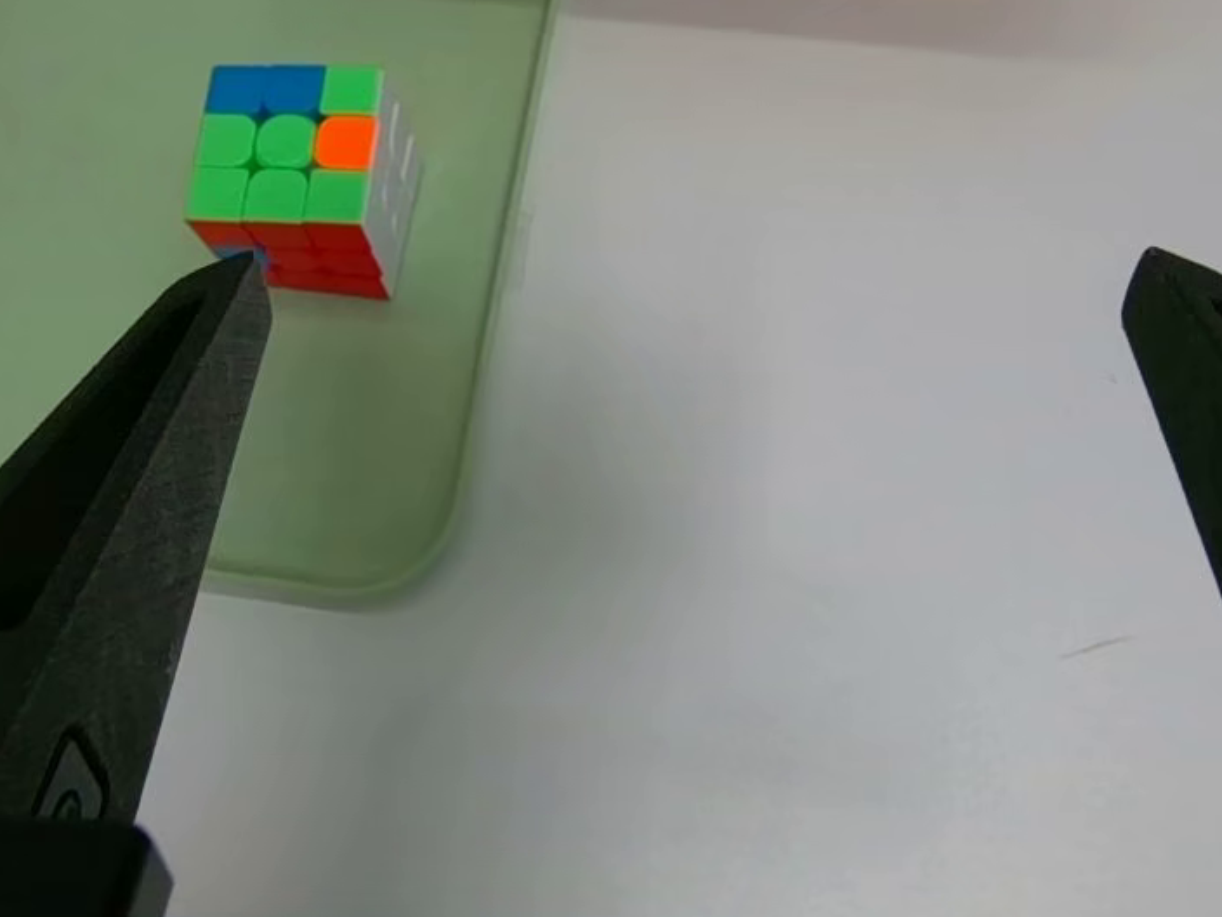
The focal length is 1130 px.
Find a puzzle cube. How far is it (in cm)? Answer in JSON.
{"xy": [304, 157], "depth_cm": 34.4}
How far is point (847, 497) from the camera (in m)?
0.358
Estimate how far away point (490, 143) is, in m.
0.408
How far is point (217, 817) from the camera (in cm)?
33.1
